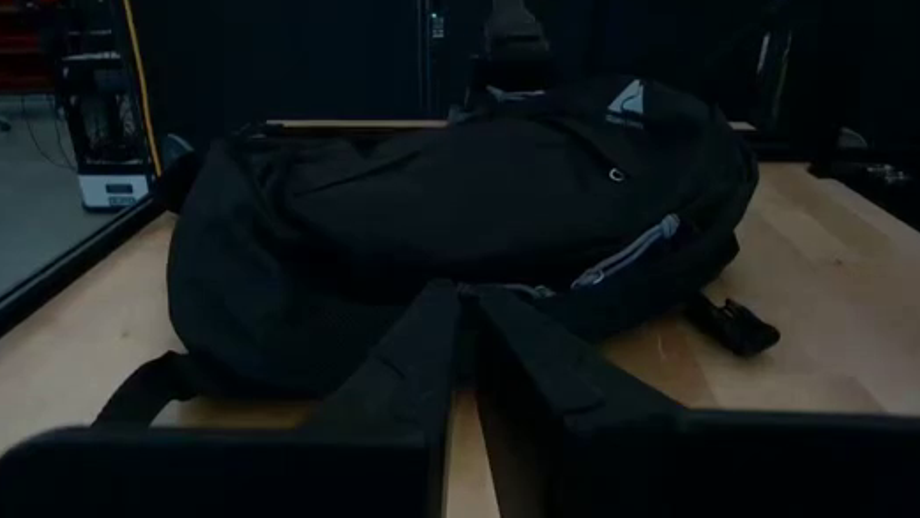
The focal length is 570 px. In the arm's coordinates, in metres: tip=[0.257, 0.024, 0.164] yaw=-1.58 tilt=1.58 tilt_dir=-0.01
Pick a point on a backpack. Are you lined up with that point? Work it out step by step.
Backpack: pixel (465, 218)
Going straight down, the gripper lands: below the image
Error right in the image ≈ 0.028 m
Error up in the image ≈ 0.223 m
Image right, in the arm's axes = (cos(yaw), sin(yaw)) = (cos(-1.58), sin(-1.58)) = (-0.009, -1.000)
Image up, in the arm's axes = (-sin(yaw), cos(yaw)) = (1.000, -0.009)
Move = error right · image right + error up · image up = 0.028 · (-0.009, -1.000) + 0.223 · (1.000, -0.009) = (0.223, -0.030) m
Goal = tip + move = (0.257, 0.024) + (0.223, -0.030) = (0.480, -0.006) m
Length of the move = √(0.223² + (-0.030)²) = 0.225 m
Lined up (within 0.02 m)? 0.225 ≥ 0.02, so no
